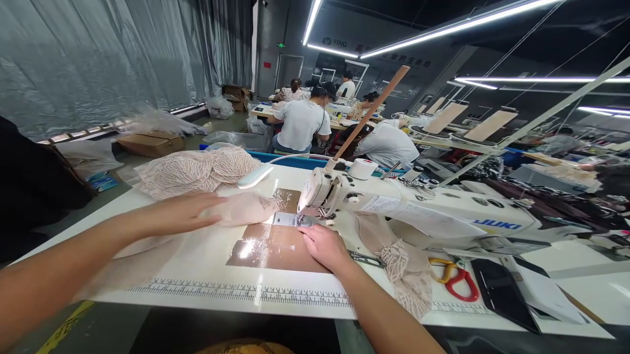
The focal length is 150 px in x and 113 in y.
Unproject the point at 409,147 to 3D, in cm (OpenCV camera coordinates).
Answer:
(83.4, -35.5, 153.0)

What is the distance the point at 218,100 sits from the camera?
7.973ft

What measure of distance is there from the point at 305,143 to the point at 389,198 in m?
1.009

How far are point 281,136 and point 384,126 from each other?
3.045ft

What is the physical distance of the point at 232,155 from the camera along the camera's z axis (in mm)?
430

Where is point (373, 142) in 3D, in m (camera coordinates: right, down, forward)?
(0.507, -0.405, 1.471)

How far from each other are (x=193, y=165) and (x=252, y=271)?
1.152ft

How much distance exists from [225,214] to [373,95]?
7.764 feet

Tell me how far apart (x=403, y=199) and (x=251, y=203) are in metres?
0.349

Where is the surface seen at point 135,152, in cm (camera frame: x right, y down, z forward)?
(-176.2, -32.0, 126.1)

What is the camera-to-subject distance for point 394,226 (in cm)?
47.2

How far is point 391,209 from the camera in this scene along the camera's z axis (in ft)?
0.977

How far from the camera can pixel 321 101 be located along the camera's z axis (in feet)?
3.727

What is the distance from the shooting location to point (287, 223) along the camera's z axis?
1.279 ft

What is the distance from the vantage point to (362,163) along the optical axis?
0.928 feet

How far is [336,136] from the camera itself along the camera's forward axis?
185.3cm

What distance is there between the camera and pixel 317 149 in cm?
217.7

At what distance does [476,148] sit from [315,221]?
1.957ft
